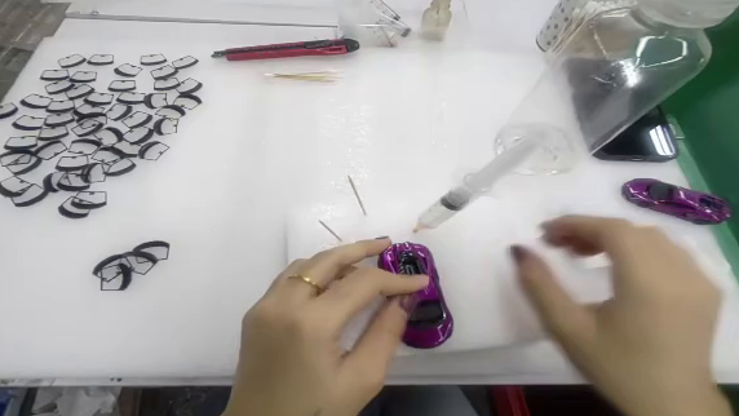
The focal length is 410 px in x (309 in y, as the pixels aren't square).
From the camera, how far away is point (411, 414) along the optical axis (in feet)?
1.329

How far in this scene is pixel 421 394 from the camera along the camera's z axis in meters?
0.427

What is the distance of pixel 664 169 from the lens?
348 millimetres

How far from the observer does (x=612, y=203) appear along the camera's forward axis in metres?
0.329

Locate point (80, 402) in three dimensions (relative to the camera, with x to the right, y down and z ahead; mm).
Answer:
(-478, 424, 661)

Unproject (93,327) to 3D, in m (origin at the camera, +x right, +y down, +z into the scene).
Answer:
(-0.177, 0.101, 0.257)

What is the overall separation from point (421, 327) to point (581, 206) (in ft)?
0.628

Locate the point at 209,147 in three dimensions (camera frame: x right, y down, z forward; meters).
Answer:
(-0.130, -0.065, 0.326)

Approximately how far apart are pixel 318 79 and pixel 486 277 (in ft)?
0.896

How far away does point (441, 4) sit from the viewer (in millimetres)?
390

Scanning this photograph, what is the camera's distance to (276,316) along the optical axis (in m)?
0.179

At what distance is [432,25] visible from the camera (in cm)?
40.4

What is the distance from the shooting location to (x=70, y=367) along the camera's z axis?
253 millimetres

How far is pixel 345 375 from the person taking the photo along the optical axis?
177 millimetres
